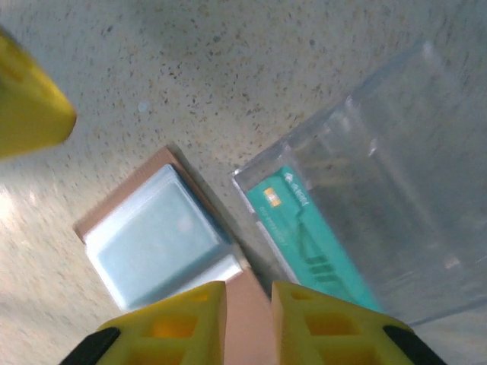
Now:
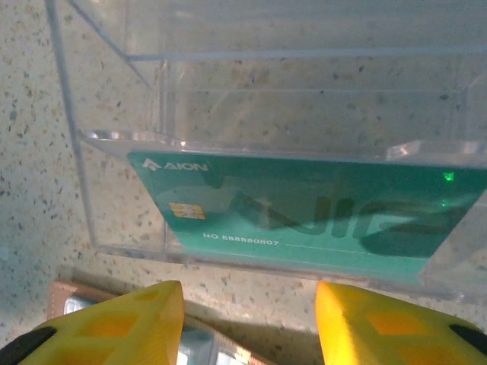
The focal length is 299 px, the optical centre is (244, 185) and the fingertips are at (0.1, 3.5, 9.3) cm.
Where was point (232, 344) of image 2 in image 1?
[242, 255]
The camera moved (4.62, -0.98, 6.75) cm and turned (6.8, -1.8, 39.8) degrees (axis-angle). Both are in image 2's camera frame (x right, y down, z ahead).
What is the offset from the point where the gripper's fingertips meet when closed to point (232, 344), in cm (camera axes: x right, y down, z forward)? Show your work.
In image 1: (242, 255)
Lens distortion: small
With the camera's turn undone = (242, 255) rotated by (-6.8, 1.8, -39.8) degrees = (310, 272)
Shift in x = 310 - 232 = 78 px
Pixels from centre = 310 - 244 = 66 px
Depth = (focal length * move right - pixels from centre * move ahead) / shift = (299 * 4.62 - 66 * 6.75) / 78 = (1381.38 - 445.5) / 78 = 935.88 / 78 = 12.0 cm
Right of the camera = (x - centre x) * depth / focal length = (232 - 244) * 12.0 / 299 = -0.5 cm
Down from the camera = (y - centre y) * depth / focal length = (344 - 185) * 12.0 / 299 = 6.4 cm
Offset = (right, down, depth) - fingertips = (-0.5, 6.4, 12.0) - (0.1, 3.5, 9.3) = (-0.6, 2.9, 2.7) cm
Between the fingers? no
